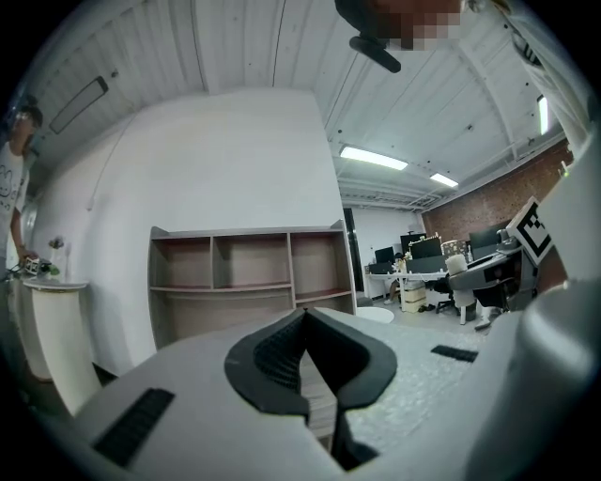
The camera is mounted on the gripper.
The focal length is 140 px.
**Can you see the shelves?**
Yes.

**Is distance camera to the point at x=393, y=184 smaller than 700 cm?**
Yes.

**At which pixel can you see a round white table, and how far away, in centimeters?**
x=375, y=315, 102.9 cm

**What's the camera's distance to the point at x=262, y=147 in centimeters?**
80.6 cm.

